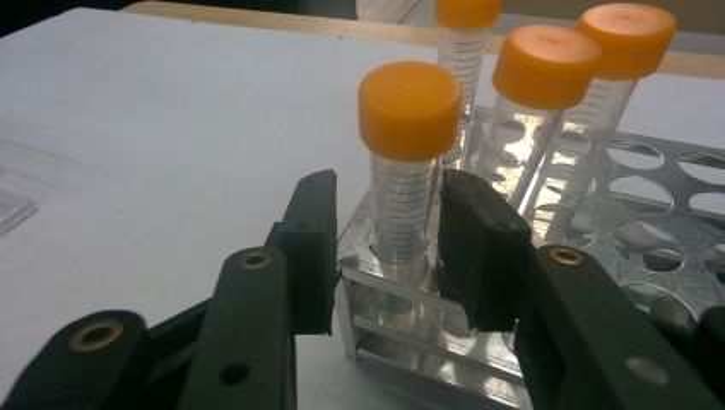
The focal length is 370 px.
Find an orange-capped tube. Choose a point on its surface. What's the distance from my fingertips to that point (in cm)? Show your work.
Where the fingertips would meet: at (391, 226), depth: about 11.2 cm
Orange-capped tube: at (409, 93), depth: about 7.2 cm
Forward = object depth - fingertip depth = 7.2 - 11.2 = -4.0 cm
Right of the fingertips: about 0.0 cm
Down from the fingertips: about -2.8 cm
Total distance = sqrt(forward^2 + right^2 + down^2) = sqrt((-4.0)^2 + 0.0^2 + (-2.8)^2) = 4.9 cm
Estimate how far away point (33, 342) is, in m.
0.176
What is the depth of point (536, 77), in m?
0.079
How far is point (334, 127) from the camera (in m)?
0.288
